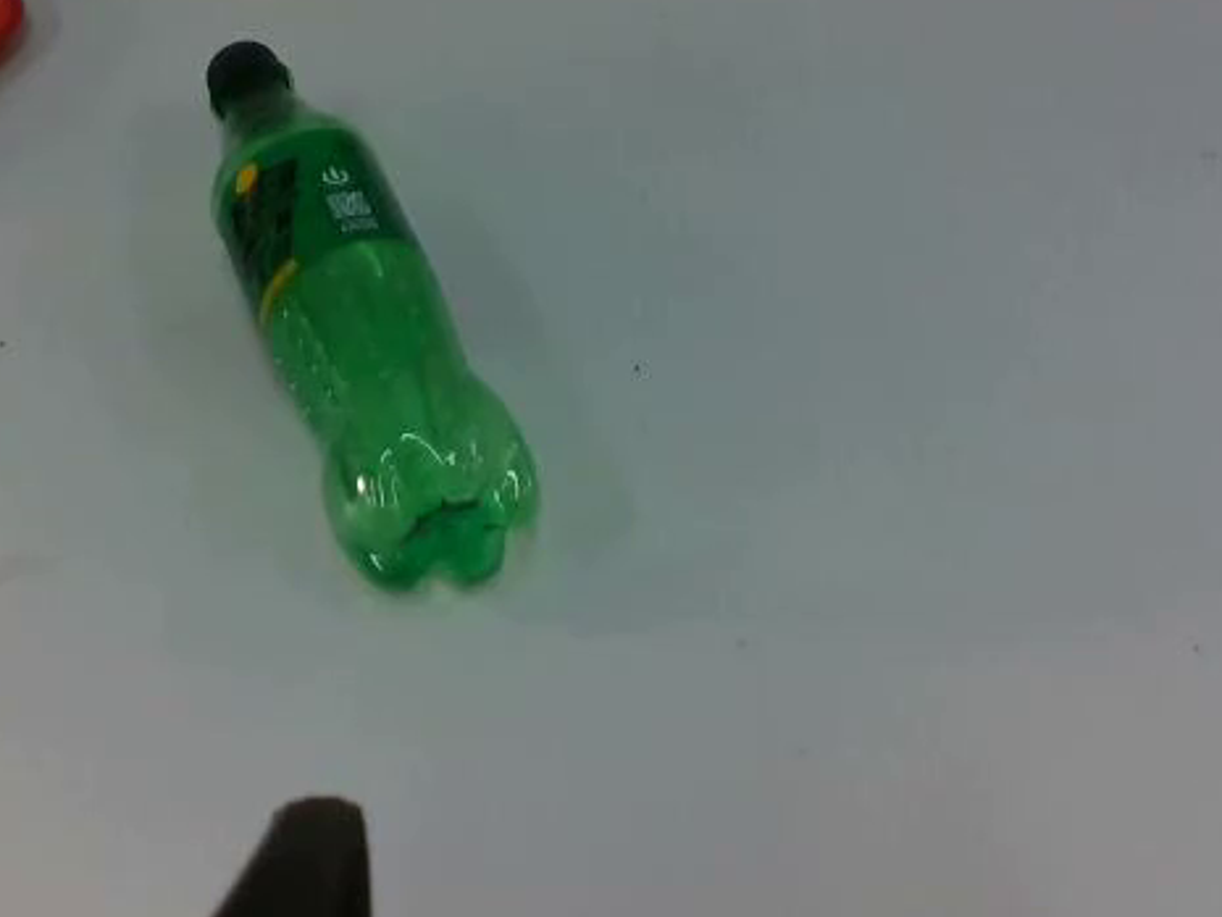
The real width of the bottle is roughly 5.5 cm.
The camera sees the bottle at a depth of 44.9 cm.
